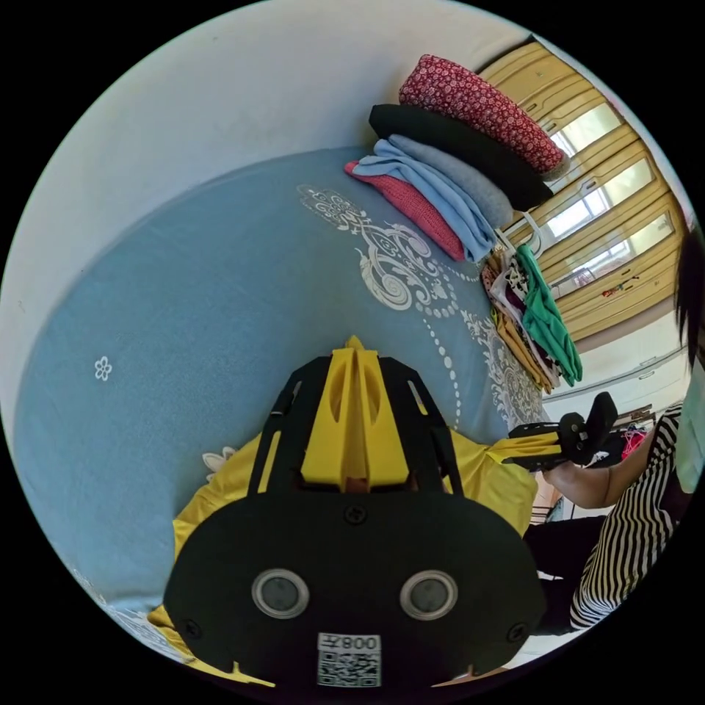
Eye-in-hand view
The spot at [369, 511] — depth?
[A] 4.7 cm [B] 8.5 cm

A

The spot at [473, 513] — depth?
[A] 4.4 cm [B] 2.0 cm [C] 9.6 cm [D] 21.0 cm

A

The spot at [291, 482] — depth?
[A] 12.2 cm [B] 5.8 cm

B

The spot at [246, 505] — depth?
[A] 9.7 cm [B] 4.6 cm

B

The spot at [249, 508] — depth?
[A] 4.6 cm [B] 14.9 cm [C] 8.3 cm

A

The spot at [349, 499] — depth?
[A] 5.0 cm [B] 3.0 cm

A

